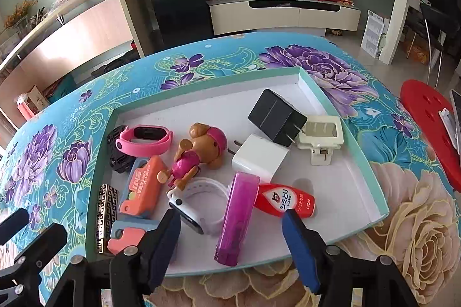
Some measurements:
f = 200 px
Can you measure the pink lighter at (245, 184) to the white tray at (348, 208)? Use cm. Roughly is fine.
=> 11
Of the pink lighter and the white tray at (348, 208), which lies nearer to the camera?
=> pink lighter
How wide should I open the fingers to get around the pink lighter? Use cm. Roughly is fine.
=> 2
